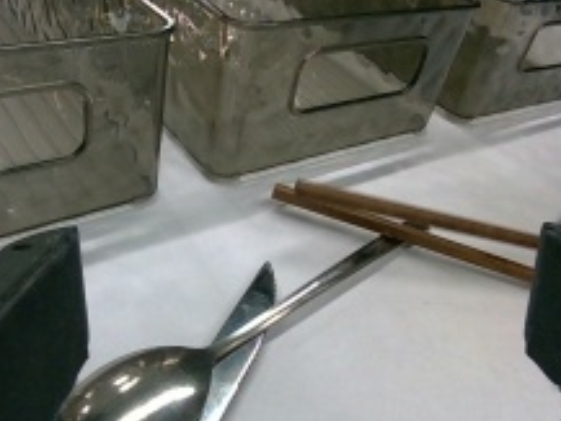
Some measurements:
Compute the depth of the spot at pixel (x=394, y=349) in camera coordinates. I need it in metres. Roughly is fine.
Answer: I'd say 0.20 metres.
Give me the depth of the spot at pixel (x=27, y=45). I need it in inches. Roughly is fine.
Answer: Around 7 inches.
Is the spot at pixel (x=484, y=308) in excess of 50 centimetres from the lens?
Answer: No
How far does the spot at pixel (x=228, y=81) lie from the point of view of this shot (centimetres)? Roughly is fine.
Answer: Approximately 23 centimetres.
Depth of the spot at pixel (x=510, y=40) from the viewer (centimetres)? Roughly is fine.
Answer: Somewhere near 33 centimetres.
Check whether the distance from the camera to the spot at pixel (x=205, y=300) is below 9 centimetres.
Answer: No
